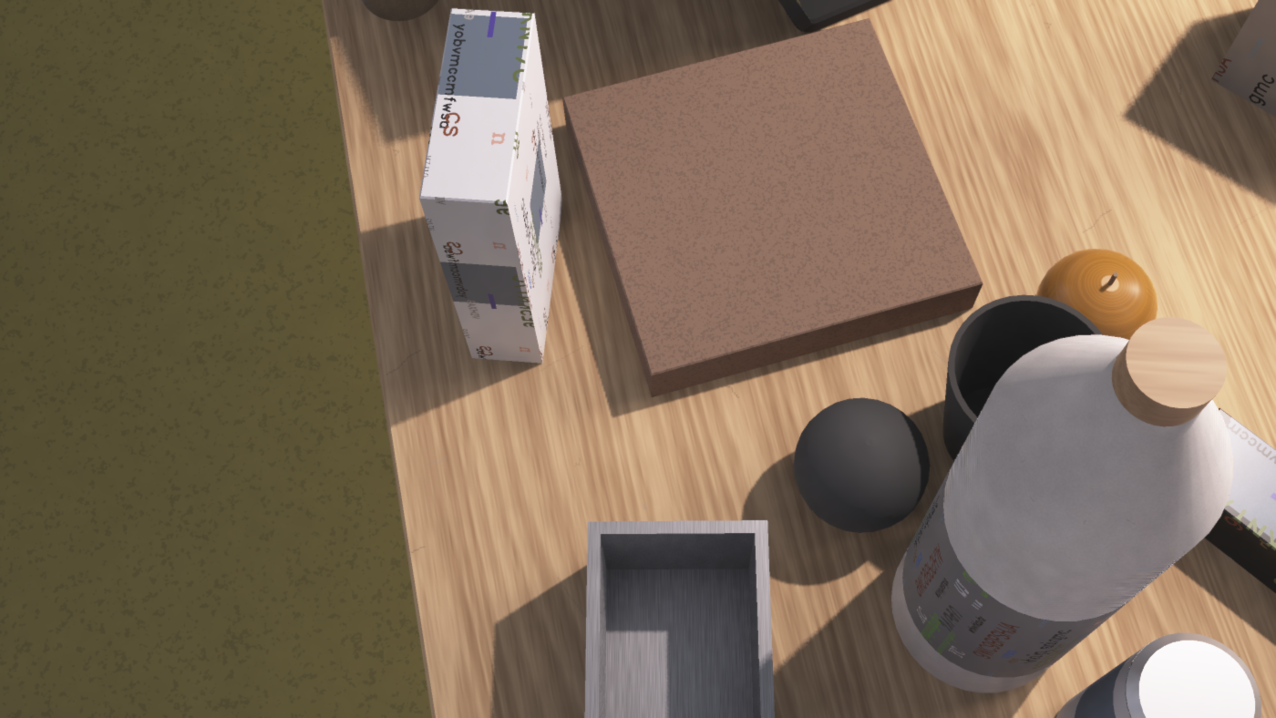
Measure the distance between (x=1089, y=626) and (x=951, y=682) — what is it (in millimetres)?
134

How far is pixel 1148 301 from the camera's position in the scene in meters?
0.736

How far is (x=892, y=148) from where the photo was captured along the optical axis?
2.604 ft

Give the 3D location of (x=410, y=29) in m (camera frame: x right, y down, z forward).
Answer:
(-0.136, -0.197, 0.871)

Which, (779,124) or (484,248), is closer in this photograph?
(484,248)

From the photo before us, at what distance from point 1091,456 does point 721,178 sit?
35.8 centimetres

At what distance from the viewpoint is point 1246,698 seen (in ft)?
1.883

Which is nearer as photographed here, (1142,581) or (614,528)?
(1142,581)

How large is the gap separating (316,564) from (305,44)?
69.6 centimetres

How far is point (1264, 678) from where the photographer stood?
27.90 inches

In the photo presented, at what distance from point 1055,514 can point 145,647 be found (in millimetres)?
1309

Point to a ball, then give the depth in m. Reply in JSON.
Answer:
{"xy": [861, 465], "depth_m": 0.689}

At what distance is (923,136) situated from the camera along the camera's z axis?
833 mm

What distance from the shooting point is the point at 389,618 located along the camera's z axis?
158.6 centimetres

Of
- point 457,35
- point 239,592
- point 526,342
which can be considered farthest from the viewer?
point 239,592

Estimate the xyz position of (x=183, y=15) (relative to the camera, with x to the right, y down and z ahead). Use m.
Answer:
(-0.596, -0.450, 1.906)

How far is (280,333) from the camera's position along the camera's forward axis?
1724 millimetres

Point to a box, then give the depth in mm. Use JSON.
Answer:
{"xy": [494, 183], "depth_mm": 625}

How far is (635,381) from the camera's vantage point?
30.64 inches
